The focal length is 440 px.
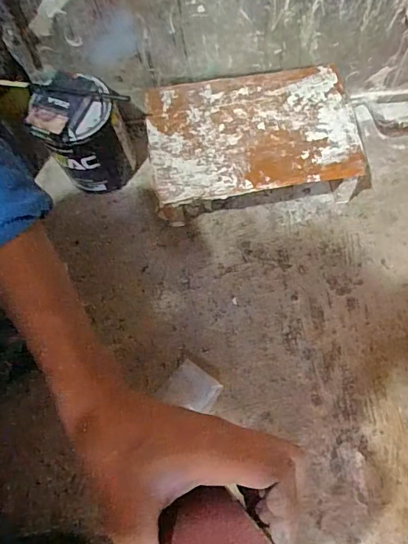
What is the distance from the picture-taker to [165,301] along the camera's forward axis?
2.037 feet

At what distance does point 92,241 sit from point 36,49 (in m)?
0.253

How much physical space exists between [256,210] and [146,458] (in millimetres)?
475

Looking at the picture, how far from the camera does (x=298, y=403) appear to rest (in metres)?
0.549

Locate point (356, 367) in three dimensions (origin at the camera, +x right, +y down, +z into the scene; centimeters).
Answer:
(20.0, 12.5, 55.9)

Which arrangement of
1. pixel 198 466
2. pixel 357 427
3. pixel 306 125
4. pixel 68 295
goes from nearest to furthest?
pixel 198 466 → pixel 357 427 → pixel 306 125 → pixel 68 295

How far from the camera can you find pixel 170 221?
660mm

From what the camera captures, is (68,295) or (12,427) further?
(68,295)

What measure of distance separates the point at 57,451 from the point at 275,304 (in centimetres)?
33.7

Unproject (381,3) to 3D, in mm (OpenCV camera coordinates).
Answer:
(216, -325, 537)

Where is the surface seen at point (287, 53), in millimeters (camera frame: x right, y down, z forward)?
(113, -293, 601)

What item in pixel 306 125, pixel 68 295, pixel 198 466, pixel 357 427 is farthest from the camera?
pixel 68 295

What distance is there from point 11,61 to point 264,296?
19.41 inches

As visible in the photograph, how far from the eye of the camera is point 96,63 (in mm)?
601

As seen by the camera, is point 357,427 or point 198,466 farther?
point 357,427

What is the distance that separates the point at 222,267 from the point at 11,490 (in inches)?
15.08

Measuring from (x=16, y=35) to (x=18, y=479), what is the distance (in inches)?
21.32

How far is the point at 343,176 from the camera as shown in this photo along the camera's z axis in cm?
56.5

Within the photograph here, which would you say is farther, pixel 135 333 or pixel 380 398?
pixel 135 333

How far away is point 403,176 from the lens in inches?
25.60

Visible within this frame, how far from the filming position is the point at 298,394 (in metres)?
0.554

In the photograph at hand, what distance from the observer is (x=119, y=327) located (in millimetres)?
614

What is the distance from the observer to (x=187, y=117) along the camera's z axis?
1.982ft
